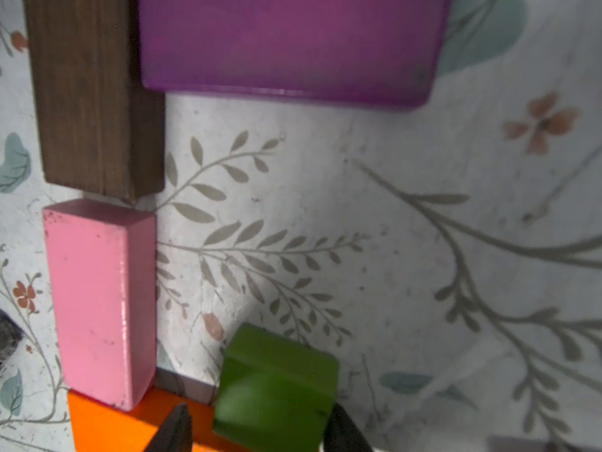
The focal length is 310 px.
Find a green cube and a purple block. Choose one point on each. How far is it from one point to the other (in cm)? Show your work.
Green cube: pixel (278, 381), depth ≈ 8.0 cm
Purple block: pixel (330, 39), depth ≈ 5.5 cm
Offset across the image ≈ 6.8 cm
Depth offset = 8.0 - 5.5 = 2.5 cm
Straight-line distance = √(offset across the image² + depth offset²) = √(6.8² + 2.5²) = 7.2 cm
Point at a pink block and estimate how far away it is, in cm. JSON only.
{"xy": [99, 237], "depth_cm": 8.5}
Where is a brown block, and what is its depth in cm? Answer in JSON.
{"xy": [99, 113], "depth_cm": 7.4}
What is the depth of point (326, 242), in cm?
8.1
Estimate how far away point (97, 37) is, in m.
0.07
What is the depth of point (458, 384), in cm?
8.0
